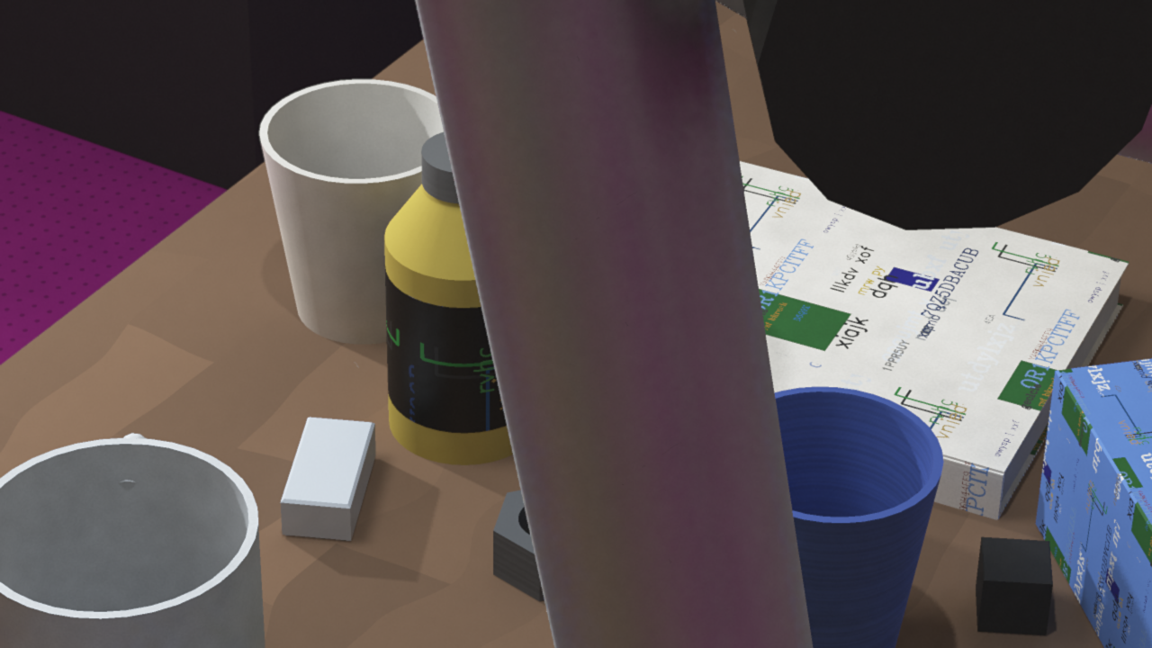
[request] Given 1.8 metres, is the mug at pixel <129, 550> nearer the camera than that? True or false?
[reply] true
[request] Tell me how far it is between the cup at pixel <342, 210> and the cube at pixel <1013, 586>. Use meters. Just the number.
[reply] 0.294
[request] Report the point-to-point distance between the block at pixel <328, 479> and the mug at pixel <129, 550>. Use meters. Just the number.
[reply] 0.112
[request] Is the distance from the camera to the cube at pixel <1013, 586> greater than the distance to the surface at <409, 22>? True or false?
[reply] false
